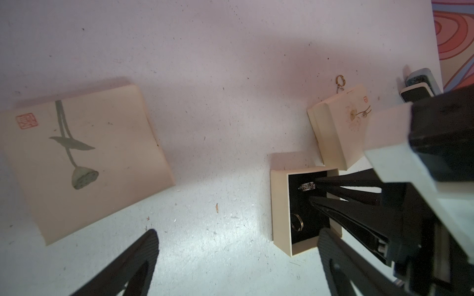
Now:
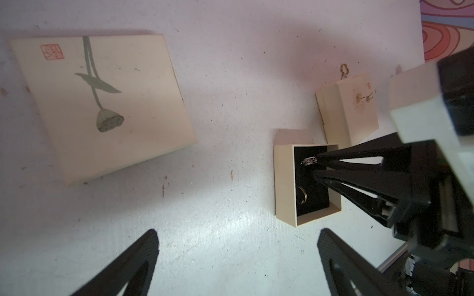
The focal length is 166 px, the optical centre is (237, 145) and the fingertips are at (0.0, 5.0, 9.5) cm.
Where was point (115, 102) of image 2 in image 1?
[89, 158]
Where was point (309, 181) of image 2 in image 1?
[307, 207]
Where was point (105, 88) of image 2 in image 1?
[78, 146]
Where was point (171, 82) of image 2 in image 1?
[145, 130]
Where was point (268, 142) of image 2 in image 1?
[255, 169]
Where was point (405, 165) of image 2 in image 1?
[401, 201]
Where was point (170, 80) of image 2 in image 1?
[144, 128]
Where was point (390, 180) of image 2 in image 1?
[380, 218]
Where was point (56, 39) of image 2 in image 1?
[30, 108]
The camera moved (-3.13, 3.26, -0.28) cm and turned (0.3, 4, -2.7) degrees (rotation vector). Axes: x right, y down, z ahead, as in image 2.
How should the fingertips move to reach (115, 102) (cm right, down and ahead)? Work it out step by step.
Same point in image 1: (89, 158)
Lens distortion: small
With the camera's turn undone = (89, 158) rotated by (-0.3, -4, 2.7) degrees = (66, 152)
Disparity in y = 152 - 102 = 50 px
Pixels from centre = 152 - 145 = 7 px
Depth = (focal length * move down - pixels from centre * move ahead) / disparity = (166 * 3.26 - 7 * (-0.28)) / 50 = (541.16 - (-1.96)) / 50 = 543.12 / 50 = 10.9 cm
Right of the camera = (x - centre x) * depth / focal length = (115 - 237) * 10.9 / 166 = -8.0 cm
Down from the camera = (y - centre y) * depth / focal length = (102 - 145) * 10.9 / 166 = -2.8 cm
Offset = (right, down, depth) - fingertips = (-8.0, -2.8, 10.9) - (0.0, 5.0, 9.5) = (-8.0, -7.8, 1.4) cm
If I closed now, would that point be between the fingertips? no
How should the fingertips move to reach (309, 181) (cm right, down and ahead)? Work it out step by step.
Same point in image 1: (307, 207)
Lens distortion: small
With the camera's turn undone = (307, 207) rotated by (-0.3, -4, 2.7) degrees = (291, 209)
Disparity in y = 209 - 181 = 28 px
Pixels from centre = 209 - 145 = 64 px
Depth = (focal length * move down - pixels from centre * move ahead) / disparity = (166 * 3.26 - 64 * (-0.28)) / 28 = (541.16 - (-17.92)) / 28 = 559.08 / 28 = 20.0 cm
Right of the camera: about 8.7 cm
Down from the camera: about 4.1 cm
Offset = (right, down, depth) - fingertips = (8.7, 4.1, 20.0) - (0.0, 5.0, 9.5) = (8.7, -0.9, 10.5) cm
If I closed now, would that point be between the fingertips? no
